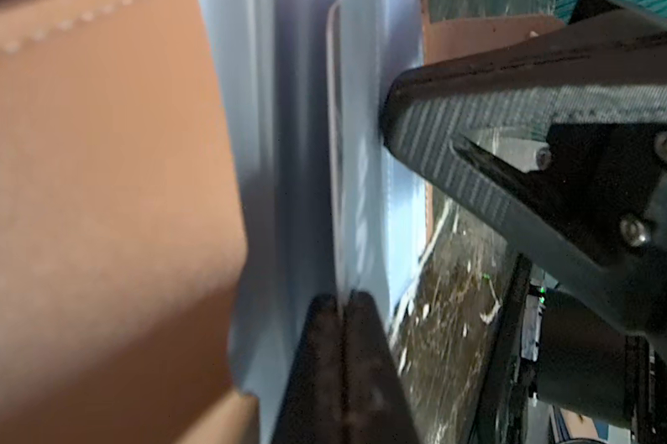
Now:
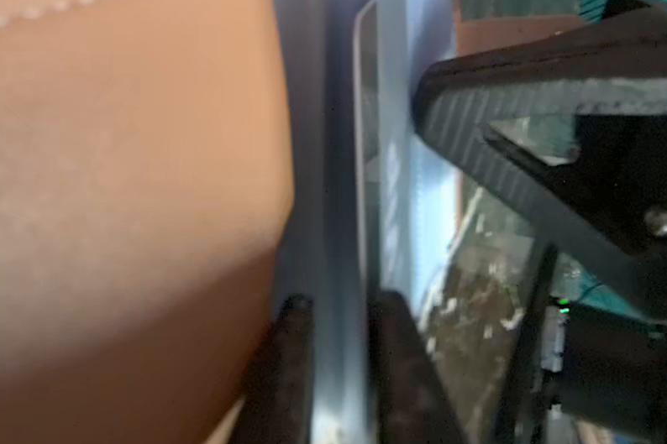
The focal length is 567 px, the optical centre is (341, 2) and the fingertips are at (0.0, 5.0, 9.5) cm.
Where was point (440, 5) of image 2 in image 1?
[407, 9]
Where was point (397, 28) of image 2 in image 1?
[362, 34]
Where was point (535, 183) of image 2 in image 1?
[508, 194]
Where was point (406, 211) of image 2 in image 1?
[376, 212]
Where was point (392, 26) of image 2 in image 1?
[356, 33]
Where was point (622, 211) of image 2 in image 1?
[596, 221]
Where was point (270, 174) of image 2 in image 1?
[215, 211]
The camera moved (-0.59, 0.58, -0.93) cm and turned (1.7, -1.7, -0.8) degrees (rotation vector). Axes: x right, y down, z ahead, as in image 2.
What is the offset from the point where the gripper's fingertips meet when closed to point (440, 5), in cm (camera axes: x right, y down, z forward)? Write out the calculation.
Same point in image 1: (407, 9)
Lens distortion: small
With the camera's turn undone = (407, 9) rotated by (-1.7, 1.7, 0.8) degrees = (424, 27)
Disparity in y = 27 - 5 = 22 px
Pixels from centre = 27 - 2 = 25 px
Depth = (focal length * move down - pixels from centre * move ahead) / disparity = (567 * 0.58 - 25 * (-0.93)) / 22 = (328.86 - (-23.25)) / 22 = 352.11 / 22 = 16.0 cm
Right of the camera = (x - centre x) * depth / focal length = (440 - 341) * 16.0 / 567 = 2.8 cm
Down from the camera = (y - centre y) * depth / focal length = (5 - 2) * 16.0 / 567 = 0.1 cm
Offset = (right, down, depth) - fingertips = (2.8, 0.1, 16.0) - (0.0, 5.0, 9.5) = (2.8, -4.9, 6.5) cm
Would the fingertips close on that exact spot? no
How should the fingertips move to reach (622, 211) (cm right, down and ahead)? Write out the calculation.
Same point in image 1: (596, 221)
Lens distortion: small
With the camera's turn undone = (596, 221) rotated by (-1.7, 1.7, 0.8) degrees = (616, 248)
Disparity in y = 248 - 211 = 37 px
Pixels from centre = 248 - 2 = 246 px
Depth = (focal length * move down - pixels from centre * move ahead) / disparity = (567 * 0.58 - 246 * (-0.93)) / 37 = (328.86 - (-228.78)) / 37 = 557.64 / 37 = 15.1 cm
Right of the camera ~ 7.5 cm
Down from the camera ~ 5.2 cm
Offset = (right, down, depth) - fingertips = (7.5, 5.2, 15.1) - (0.0, 5.0, 9.5) = (7.5, 0.2, 5.6) cm
Would the fingertips close on that exact spot? no
